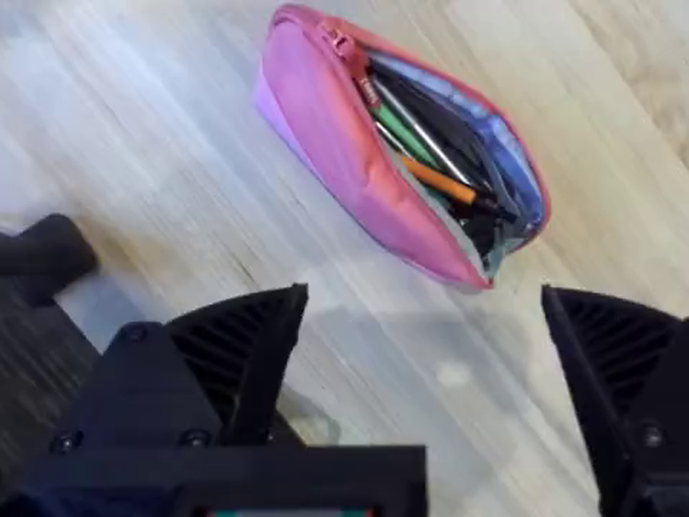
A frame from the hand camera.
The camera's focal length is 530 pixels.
the bag estimated length ... 226 mm
the bag aperture needed ... 110 mm
camera range to the bag ... 323 mm
